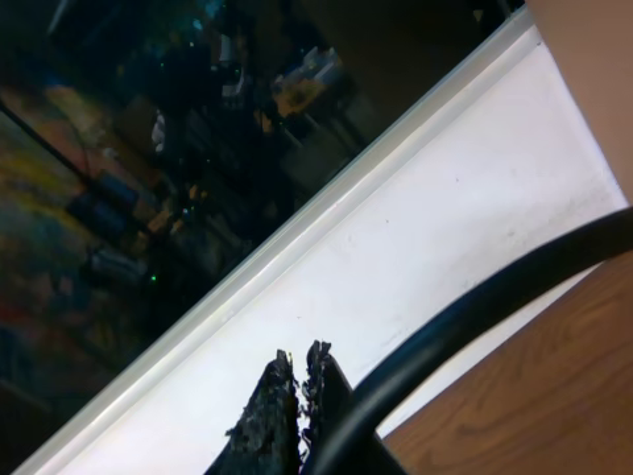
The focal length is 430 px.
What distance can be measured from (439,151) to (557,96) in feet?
0.56

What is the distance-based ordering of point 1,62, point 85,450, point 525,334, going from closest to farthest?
point 1,62 → point 85,450 → point 525,334

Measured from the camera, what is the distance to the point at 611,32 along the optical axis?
44.5cm

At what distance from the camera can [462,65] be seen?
1.791 feet

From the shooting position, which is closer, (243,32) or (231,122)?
(243,32)

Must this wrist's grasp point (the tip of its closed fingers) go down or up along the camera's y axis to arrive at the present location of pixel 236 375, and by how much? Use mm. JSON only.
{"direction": "down", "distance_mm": 163}

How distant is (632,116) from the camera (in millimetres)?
509

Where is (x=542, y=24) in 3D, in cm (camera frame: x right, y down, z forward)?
(26.7, -25.3, 51.8)

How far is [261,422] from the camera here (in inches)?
2.70

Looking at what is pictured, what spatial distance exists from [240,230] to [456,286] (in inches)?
13.11

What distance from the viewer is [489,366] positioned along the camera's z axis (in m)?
0.68

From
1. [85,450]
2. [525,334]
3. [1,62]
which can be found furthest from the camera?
[525,334]

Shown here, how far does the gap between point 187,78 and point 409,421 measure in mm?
620

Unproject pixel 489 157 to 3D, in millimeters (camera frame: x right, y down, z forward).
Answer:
(231, -107, 584)

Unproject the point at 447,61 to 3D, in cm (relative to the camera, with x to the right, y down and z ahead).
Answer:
(19.1, -25.7, 63.3)

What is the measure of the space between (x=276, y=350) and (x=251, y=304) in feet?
0.27

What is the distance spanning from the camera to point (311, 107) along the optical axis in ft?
2.01

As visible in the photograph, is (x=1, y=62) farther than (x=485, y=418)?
No

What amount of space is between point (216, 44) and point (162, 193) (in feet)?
0.72

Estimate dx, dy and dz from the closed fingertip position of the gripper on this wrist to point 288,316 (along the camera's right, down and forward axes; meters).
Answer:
(-0.034, 0.075, 0.500)

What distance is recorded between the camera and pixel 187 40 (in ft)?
1.78

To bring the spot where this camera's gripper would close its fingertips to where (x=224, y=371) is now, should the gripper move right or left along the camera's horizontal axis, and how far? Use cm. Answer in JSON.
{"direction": "left", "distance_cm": 12.5}

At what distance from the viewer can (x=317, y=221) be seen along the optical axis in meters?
0.56

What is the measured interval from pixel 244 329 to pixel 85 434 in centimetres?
27.3

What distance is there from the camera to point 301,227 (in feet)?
1.85

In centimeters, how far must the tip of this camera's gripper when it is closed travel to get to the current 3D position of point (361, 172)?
48.5

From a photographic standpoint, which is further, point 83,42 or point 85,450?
point 85,450
